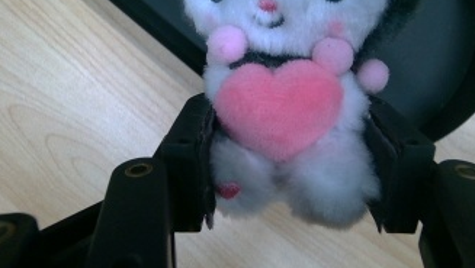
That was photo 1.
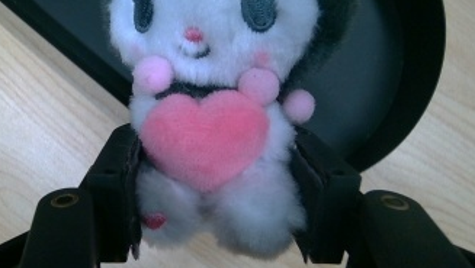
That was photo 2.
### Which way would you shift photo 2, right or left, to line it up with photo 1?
Right

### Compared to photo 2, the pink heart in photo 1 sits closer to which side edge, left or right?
Right

